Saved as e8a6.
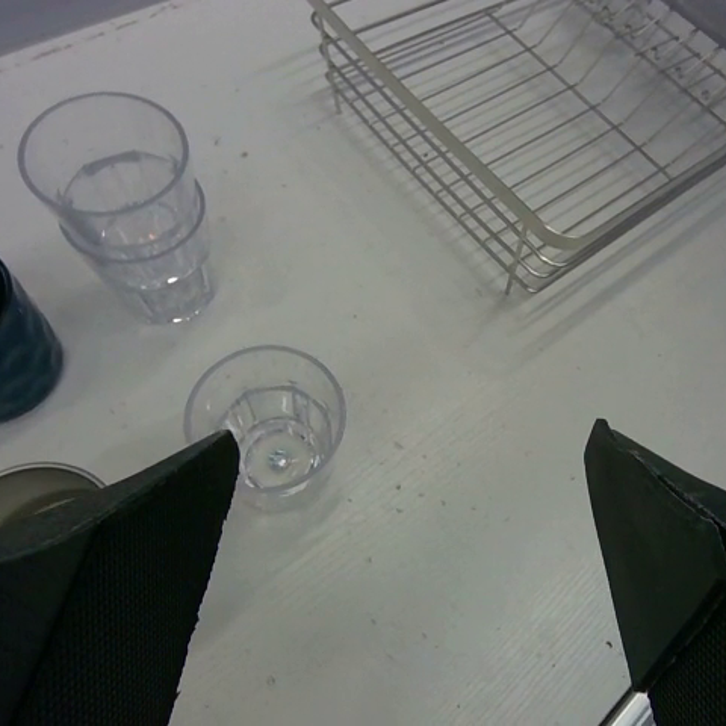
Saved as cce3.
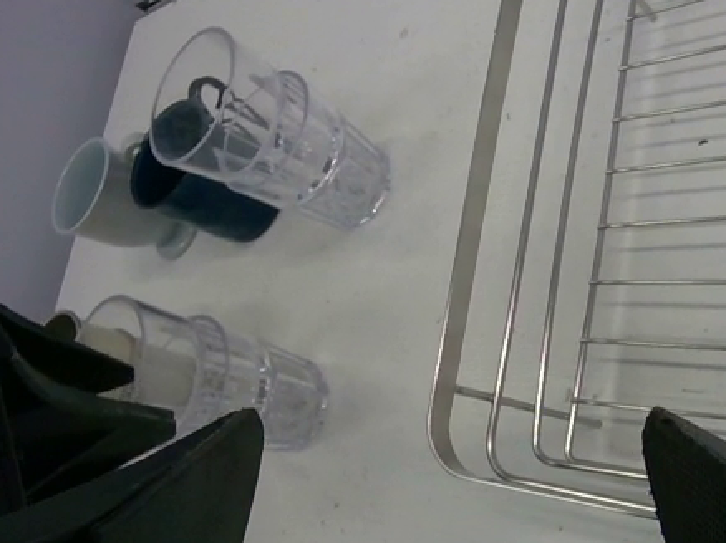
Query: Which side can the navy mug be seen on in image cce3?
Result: left
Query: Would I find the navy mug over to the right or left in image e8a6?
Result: left
